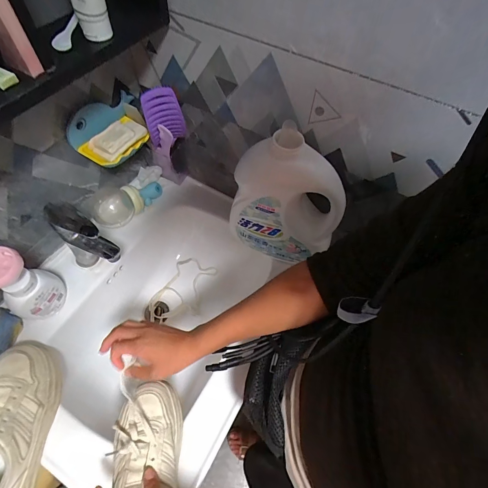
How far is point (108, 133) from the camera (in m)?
0.533
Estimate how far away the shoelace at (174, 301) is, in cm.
74.9
